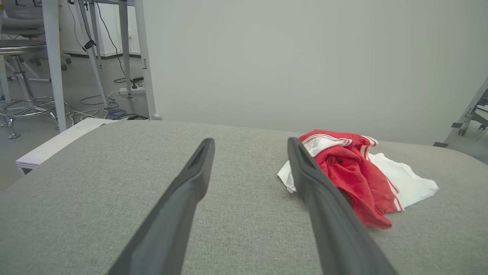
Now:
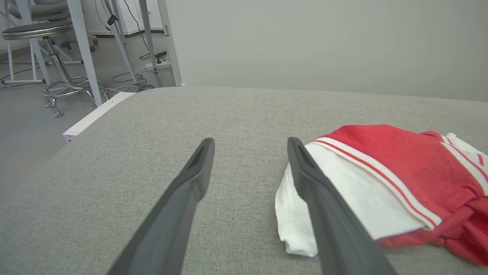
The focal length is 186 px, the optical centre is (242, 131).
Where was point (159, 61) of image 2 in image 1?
[135, 86]
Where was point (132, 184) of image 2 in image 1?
[88, 231]
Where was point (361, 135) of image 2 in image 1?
hidden
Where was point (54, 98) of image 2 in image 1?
[12, 118]
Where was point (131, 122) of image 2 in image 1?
[95, 158]
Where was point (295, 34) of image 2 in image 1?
[265, 79]
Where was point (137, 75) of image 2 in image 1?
[109, 99]
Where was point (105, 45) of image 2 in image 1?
[78, 65]
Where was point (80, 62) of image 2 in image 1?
[48, 80]
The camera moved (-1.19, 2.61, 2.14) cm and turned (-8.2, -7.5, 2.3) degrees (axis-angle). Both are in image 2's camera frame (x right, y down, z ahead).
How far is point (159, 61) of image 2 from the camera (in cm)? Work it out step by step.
Match in image 1: (135, 86)
Lens distortion: small
Without the rotation = (135, 86) rotated by (8.2, 7.5, -2.3) degrees = (159, 64)
Disparity in y = 64 - 61 = 3 px, too small to triangulate
Depth ≈ 170.1 cm
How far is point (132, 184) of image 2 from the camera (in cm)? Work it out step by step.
Match in image 1: (88, 231)
Lens distortion: too large to triangulate
Depth ≈ 22.8 cm
